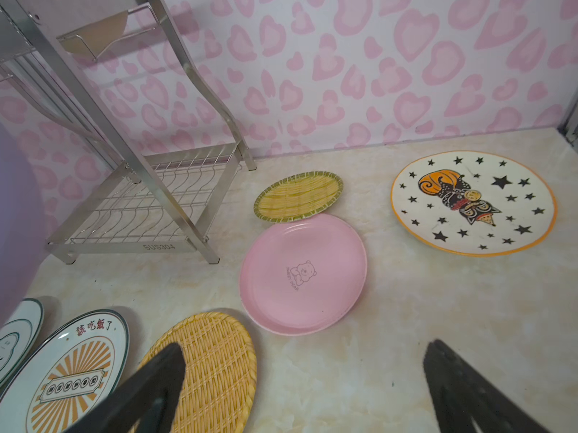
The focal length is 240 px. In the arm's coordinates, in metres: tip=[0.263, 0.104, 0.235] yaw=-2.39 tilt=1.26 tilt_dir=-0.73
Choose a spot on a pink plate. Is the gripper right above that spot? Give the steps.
Pink plate: pixel (303, 273)
Going straight down, the gripper lands at: (358, 431)
Offset right in the image ≈ -0.059 m
Offset up in the image ≈ 0.183 m
Image right, in the arm's axes = (cos(yaw), sin(yaw)) = (cos(-2.39), sin(-2.39)) = (-0.731, -0.683)
Image up, in the arm's axes = (-sin(yaw), cos(yaw)) = (0.683, -0.731)
Move = offset right × image right + offset up × image up = -0.059 × (-0.731, -0.683) + 0.183 × (0.683, -0.731) = (0.168, -0.093) m
Goal = tip + move = (0.263, 0.104) + (0.168, -0.093) = (0.431, 0.011) m
Distance to move = √(0.168² + (-0.093)²) = 0.192 m
Lined up (within 0.02 m)? 0.192 ≥ 0.02, so no
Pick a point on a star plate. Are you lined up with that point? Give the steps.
Star plate: pixel (474, 202)
Going straight down, the gripper lands at: (358, 431)
Offset right in the image ≈ 0.225 m
Offset up in the image ≈ 0.265 m
Image right, in the arm's axes = (cos(yaw), sin(yaw)) = (cos(-2.39), sin(-2.39)) = (-0.731, -0.683)
Image up, in the arm's axes = (-sin(yaw), cos(yaw)) = (0.683, -0.731)
Move = offset right × image right + offset up × image up = 0.225 × (-0.731, -0.683) + 0.265 × (0.683, -0.731) = (0.017, -0.347) m
Goal = tip + move = (0.263, 0.104) + (0.017, -0.347) = (0.280, -0.243) m
Distance to move = √(0.017² + (-0.347)²) = 0.347 m
Lined up (within 0.02 m)? 0.347 ≥ 0.02, so no
